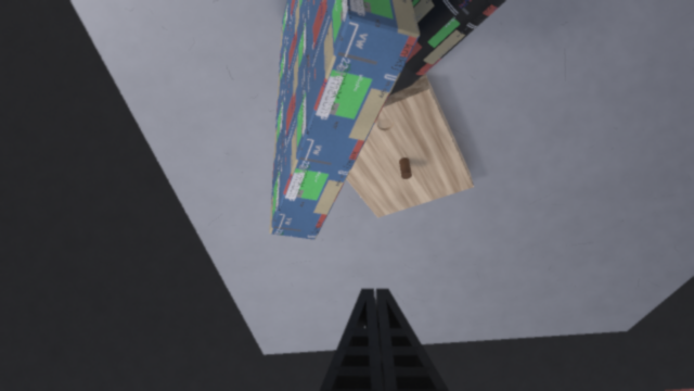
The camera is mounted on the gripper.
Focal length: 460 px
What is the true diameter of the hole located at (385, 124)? 14 millimetres.
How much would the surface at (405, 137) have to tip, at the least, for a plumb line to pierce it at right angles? 0 degrees.
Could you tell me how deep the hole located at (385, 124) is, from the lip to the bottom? 3 millimetres.
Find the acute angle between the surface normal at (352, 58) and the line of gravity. 0 degrees.
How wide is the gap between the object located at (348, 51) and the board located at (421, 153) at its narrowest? 80 millimetres.
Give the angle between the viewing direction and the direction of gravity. 53 degrees.
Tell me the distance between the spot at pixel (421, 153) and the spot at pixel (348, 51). 294 millimetres.
